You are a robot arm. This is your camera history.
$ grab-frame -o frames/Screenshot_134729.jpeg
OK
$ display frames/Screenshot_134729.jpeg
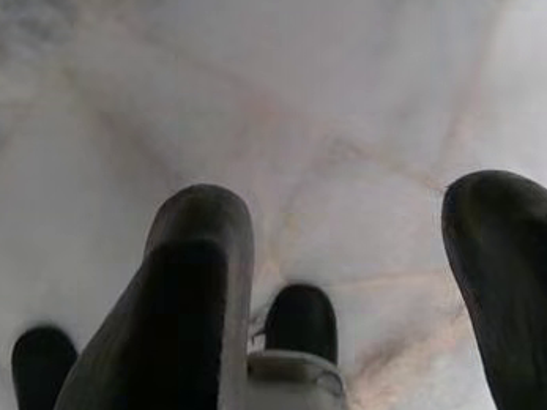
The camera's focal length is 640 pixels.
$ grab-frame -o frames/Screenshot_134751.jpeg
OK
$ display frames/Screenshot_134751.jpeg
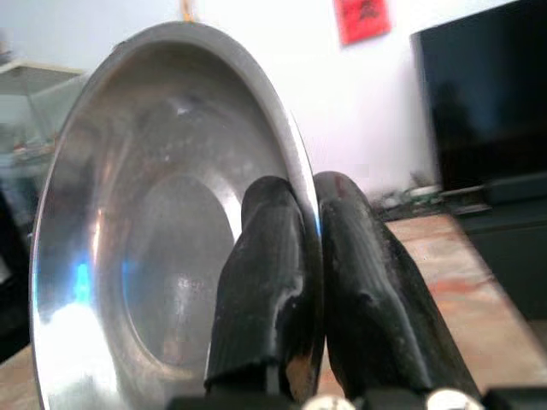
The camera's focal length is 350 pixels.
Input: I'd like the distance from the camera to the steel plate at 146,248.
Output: That's 7.0 inches.
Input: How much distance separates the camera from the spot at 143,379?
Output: About 6.5 inches from the camera.
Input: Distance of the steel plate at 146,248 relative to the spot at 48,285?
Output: ~2.4 inches
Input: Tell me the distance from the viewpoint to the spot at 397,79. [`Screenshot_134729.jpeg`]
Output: Looks like 25.6 inches.
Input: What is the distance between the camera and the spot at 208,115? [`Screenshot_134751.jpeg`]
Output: Roughly 5.6 inches.
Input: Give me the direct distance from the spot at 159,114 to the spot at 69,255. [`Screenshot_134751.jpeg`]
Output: Best guess: 4.0 inches.
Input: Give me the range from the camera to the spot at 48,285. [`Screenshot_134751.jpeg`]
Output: 7.4 inches.
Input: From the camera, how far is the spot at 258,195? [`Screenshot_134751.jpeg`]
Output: Roughly 3.1 inches from the viewpoint.
